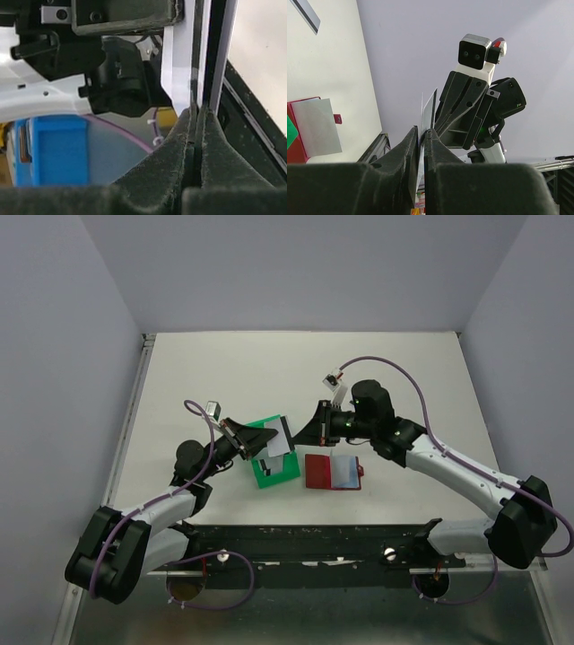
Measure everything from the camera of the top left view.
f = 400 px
From the viewpoint, the point at (132, 87) is farther than the held card at pixel (208, 22) by approximately 12.6 in.
A string stretched from the held card at pixel (208, 22) to the point at (165, 196) would measure 3.3 in.
From the camera's viewpoint, the closer of the point at (109, 173) and the point at (165, 196) is the point at (165, 196).
Compared with the point at (50, 199), the point at (72, 74) is farther from the lens by 13.7 in.
The distance from the camera to the point at (41, 76) is 15.3 in.
In this image, the depth of the point at (65, 38) is roughly 13.3 in.
